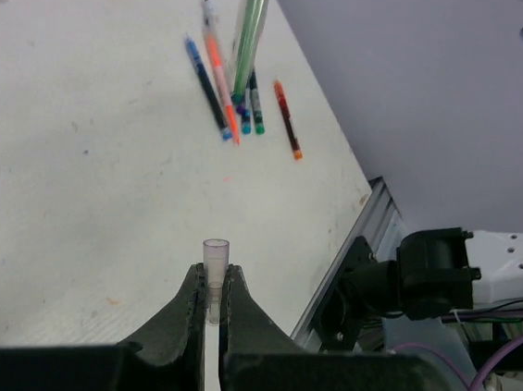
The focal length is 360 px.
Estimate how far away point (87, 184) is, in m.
0.259
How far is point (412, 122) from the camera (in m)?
0.615
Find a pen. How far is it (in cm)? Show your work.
Location: (192, 47)
Opposite edges: (187, 36), (227, 138)
Size in the image = √((227 - 187)² + (138 - 36)²) = 110 px
Physical size ≈ 12.0 cm
Depth = focal length · physical size / size in the image = 360 · 12.0 / 110 = 39.3 cm
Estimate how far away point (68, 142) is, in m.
0.257
